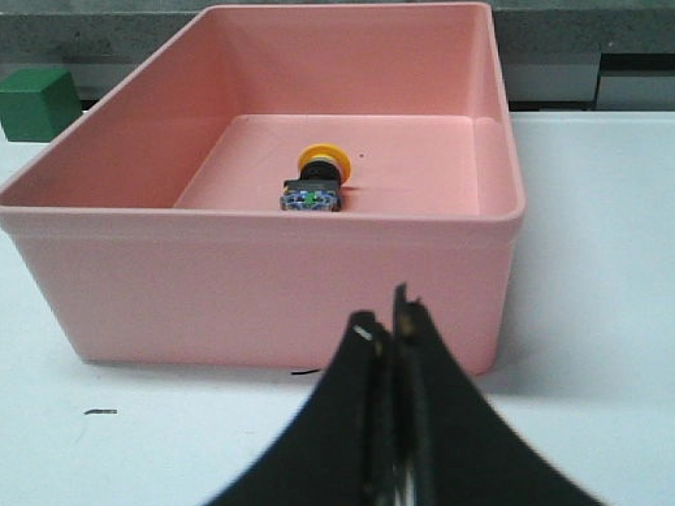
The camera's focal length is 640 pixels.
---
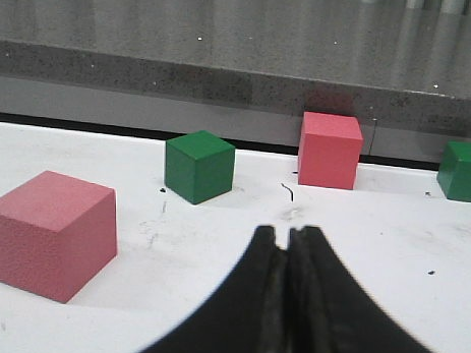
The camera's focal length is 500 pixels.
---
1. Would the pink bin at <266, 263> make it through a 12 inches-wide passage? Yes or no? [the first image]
Yes
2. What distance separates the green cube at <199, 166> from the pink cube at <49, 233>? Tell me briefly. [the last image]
Looks like 6.2 inches.
